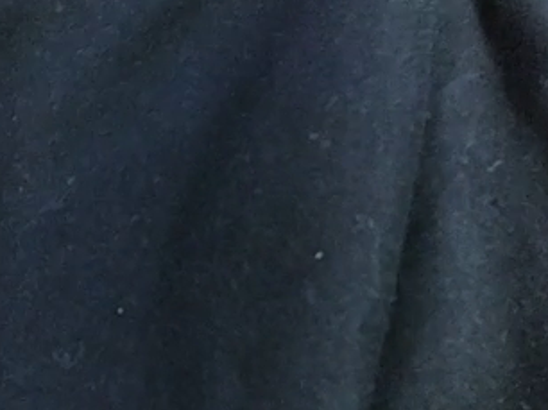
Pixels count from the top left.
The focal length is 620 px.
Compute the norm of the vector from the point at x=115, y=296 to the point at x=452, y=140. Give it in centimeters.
roughly 7.2 centimeters
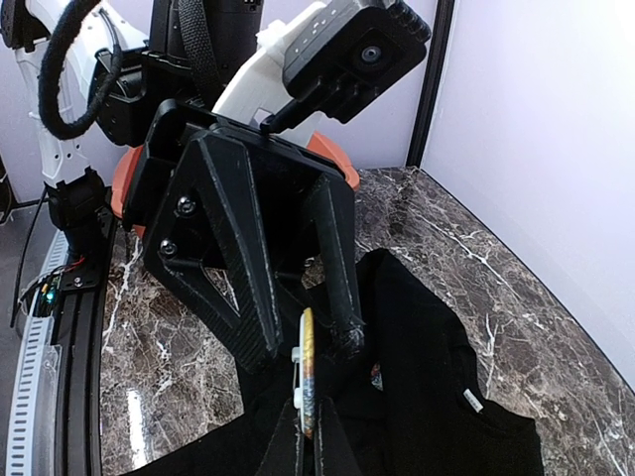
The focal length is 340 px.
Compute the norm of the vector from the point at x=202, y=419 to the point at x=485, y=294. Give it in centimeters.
roughly 44.5 centimeters
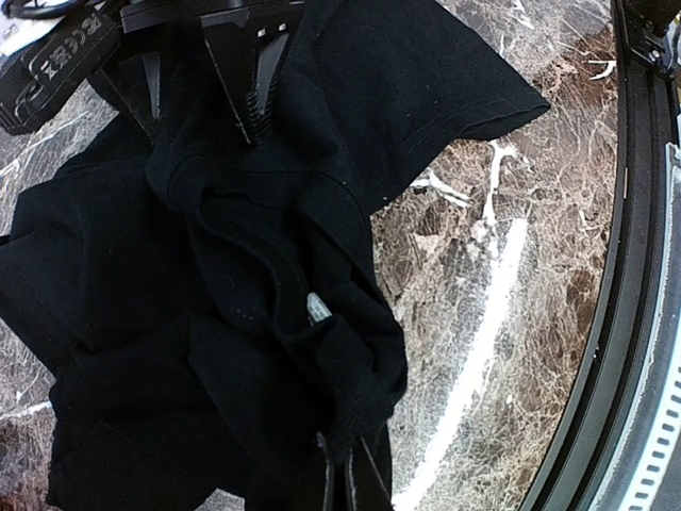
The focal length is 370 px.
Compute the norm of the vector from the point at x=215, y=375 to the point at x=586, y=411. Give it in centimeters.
roughly 22.4 centimeters
